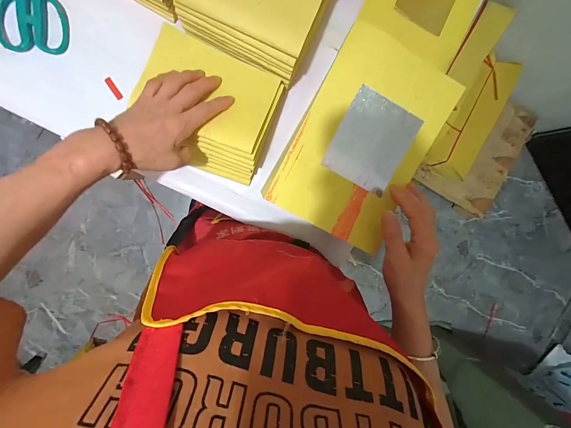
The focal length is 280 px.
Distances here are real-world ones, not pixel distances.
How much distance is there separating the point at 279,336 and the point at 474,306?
184.4cm

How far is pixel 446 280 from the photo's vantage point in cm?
152.6

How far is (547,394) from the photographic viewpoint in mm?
1579

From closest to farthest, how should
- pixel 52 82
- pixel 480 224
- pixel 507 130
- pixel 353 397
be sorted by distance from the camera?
pixel 353 397
pixel 52 82
pixel 507 130
pixel 480 224

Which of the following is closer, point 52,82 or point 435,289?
point 52,82

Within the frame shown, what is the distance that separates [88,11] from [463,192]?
1.475 metres

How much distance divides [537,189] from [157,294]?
1958mm

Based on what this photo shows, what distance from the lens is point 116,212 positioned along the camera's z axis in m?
1.241

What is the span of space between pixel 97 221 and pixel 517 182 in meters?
2.062

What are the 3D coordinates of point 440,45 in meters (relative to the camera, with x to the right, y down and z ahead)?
(0.244, -0.266, 0.439)

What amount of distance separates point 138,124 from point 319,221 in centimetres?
22.4

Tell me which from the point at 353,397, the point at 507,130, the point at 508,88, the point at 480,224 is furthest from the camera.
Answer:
the point at 480,224

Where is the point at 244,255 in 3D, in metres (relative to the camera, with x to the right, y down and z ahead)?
(-0.042, 0.042, 0.283)

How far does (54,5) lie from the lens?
0.373 metres

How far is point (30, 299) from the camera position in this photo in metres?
1.273

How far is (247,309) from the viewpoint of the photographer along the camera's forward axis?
183 mm

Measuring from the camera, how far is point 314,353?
18.3 cm

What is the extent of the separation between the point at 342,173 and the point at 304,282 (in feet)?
0.512

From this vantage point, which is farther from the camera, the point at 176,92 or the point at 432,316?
the point at 432,316

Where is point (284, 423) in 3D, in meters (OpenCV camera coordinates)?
(0.000, 0.111, 0.147)

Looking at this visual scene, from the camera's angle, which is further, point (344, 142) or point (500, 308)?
point (500, 308)

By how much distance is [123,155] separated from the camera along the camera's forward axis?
26.9 centimetres

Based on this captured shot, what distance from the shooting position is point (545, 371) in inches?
63.94
